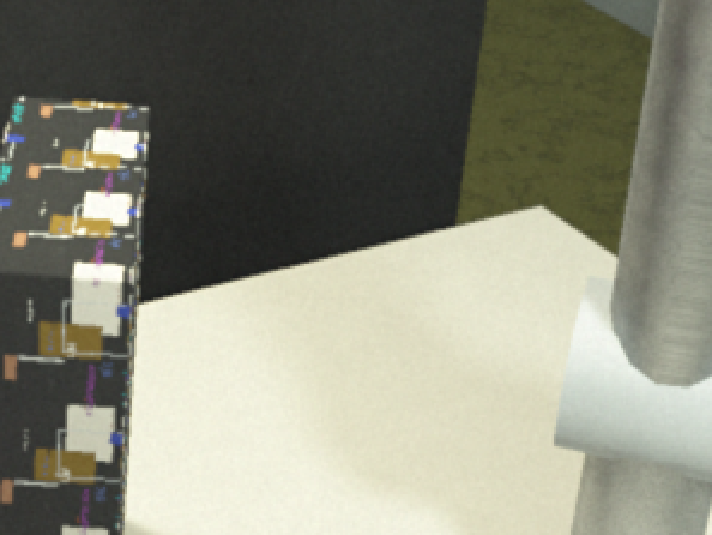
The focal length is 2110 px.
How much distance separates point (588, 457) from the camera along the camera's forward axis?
954 mm

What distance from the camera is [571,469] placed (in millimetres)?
1143

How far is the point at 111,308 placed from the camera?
32.16 inches

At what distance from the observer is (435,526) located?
108.4 cm

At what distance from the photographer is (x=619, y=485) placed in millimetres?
937
